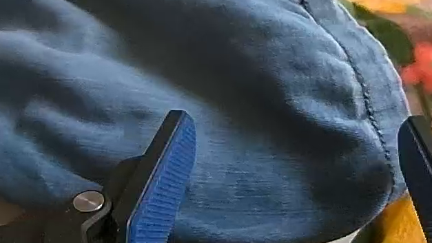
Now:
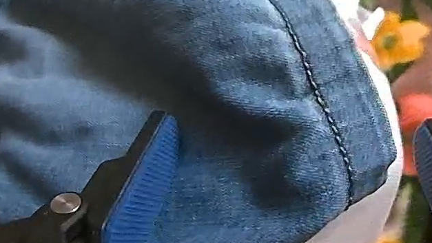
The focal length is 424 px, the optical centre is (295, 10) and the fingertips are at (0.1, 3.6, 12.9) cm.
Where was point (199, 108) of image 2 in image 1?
[266, 116]
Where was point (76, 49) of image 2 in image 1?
[121, 35]
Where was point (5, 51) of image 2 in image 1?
[27, 16]
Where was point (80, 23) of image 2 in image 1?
[131, 11]
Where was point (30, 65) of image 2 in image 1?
[67, 38]
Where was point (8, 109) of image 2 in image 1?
[45, 78]
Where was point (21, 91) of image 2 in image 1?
[63, 63]
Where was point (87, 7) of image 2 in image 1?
out of view
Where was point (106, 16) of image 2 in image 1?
[171, 13]
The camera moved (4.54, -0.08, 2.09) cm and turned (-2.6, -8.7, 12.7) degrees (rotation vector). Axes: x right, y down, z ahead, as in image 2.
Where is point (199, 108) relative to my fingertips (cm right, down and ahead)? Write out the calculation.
In image 1: (266, 116)
Lens distortion: small
Without the rotation = (266, 116) rotated by (2.6, 8.7, -12.7) degrees = (352, 93)
Parallax in x = 352 − 199 = 153 px
Pixels from centre = 352 − 295 = 57 px
Depth = (focal length × move right − pixels from centre × move ahead) ÷ parallax = (424 × 4.54 − 57 × 2.09) ÷ 153 = (1924.96 − 119.13) ÷ 153 = 1805.83 ÷ 153 = 11.8 cm
Right of the camera ≈ -2.8 cm
Down from the camera ≈ 2.9 cm
Offset = (right, down, depth) − fingertips = (-2.8, 2.9, 11.8) − (0.1, 3.6, 12.9) = (-2.9, -0.7, -1.1) cm
Would closing now pinch that exact spot? maybe
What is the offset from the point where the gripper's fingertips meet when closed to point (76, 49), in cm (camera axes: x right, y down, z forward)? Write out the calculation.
In image 1: (121, 35)
Lens distortion: too large to triangulate
Depth ≈ 14.9 cm
Right of the camera ≈ -8.5 cm
Down from the camera ≈ 1.5 cm
Offset = (right, down, depth) − fingertips = (-8.5, 1.5, 14.9) − (0.1, 3.6, 12.9) = (-8.6, -2.1, 2.0) cm
Would closing now pinch that exact spot? no
